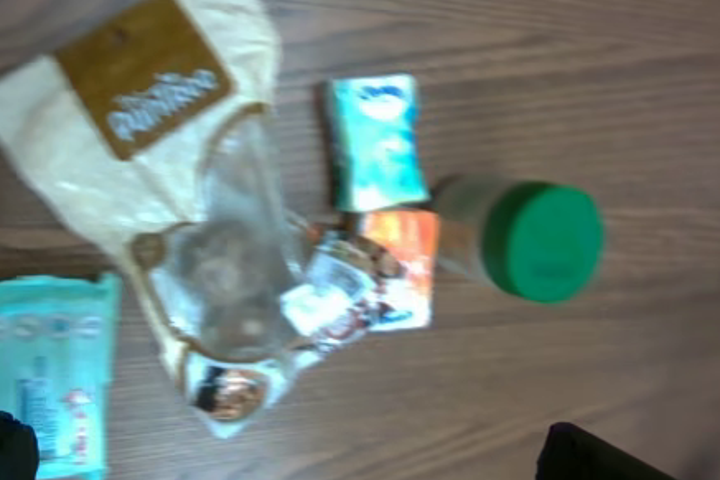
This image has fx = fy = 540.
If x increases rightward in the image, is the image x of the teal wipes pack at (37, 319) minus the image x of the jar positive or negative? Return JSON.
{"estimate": "negative"}
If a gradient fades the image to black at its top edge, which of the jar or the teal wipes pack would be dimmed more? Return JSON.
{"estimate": "the jar"}
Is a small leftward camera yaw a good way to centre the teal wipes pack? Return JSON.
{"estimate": "yes"}
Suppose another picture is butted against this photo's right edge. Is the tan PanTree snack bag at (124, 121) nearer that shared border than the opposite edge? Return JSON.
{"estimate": "no"}
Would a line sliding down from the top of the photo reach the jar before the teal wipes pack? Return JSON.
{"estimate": "yes"}
